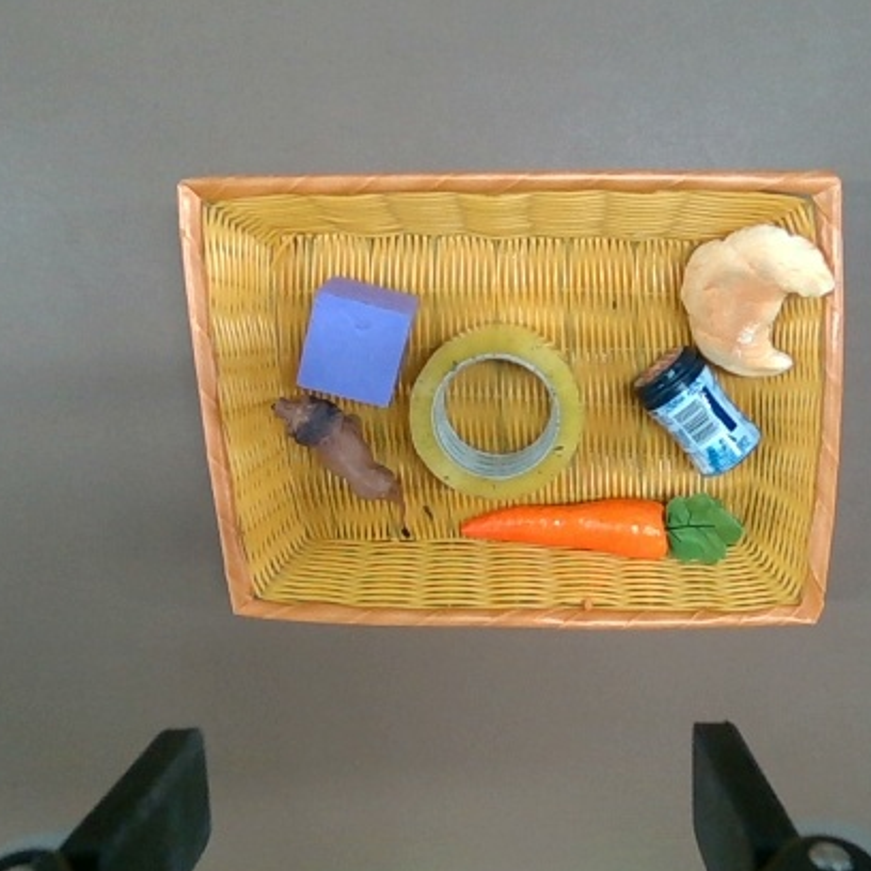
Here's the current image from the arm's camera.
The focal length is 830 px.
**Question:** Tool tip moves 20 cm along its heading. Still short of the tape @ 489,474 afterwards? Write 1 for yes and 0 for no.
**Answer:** 1

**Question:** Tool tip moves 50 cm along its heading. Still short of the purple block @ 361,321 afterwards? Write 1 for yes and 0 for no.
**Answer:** 0

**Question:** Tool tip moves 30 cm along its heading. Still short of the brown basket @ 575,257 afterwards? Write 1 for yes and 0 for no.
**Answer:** 1

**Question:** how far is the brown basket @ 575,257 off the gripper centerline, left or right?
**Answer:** 6.0 cm right, approximately.

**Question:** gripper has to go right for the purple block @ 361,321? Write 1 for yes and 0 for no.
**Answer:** 0

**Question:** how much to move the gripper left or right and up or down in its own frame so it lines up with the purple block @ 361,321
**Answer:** Go 7.3 cm left and 9.0 cm up.

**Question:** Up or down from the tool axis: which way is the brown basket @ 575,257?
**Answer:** Go up.

